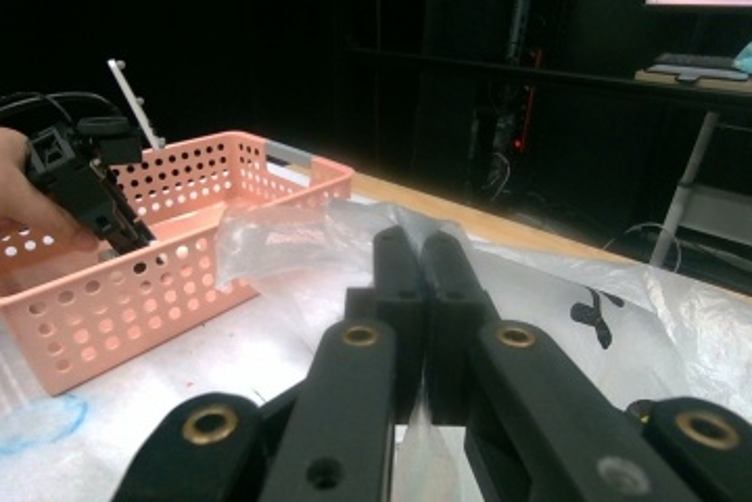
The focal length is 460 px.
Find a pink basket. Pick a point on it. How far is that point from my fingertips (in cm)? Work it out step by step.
Where the fingertips would meet: at (411, 277), depth ≈ 11.2 cm
Pink basket: at (88, 310), depth ≈ 28.3 cm
Forward = object depth - fingertip depth = 28.3 - 11.2 = 17.1 cm
Right of the fingertips ≈ -18.8 cm
Down from the fingertips ≈ 3.1 cm
Total distance = √(forward² + right² + down²) = √(17.1² + (-18.8)² + 3.1²) = 25.6 cm
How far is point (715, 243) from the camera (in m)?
1.457
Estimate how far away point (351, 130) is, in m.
1.559
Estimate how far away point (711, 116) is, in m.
1.300
